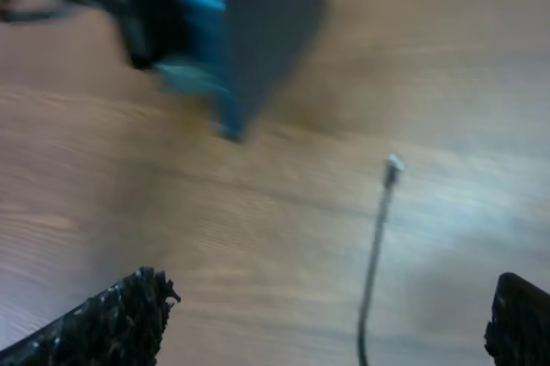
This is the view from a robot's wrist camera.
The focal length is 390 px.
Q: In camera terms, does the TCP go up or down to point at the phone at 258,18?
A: Up.
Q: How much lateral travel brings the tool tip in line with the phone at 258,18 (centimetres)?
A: Left 3.3 centimeters.
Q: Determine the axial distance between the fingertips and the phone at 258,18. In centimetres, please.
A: ~10.5 centimeters.
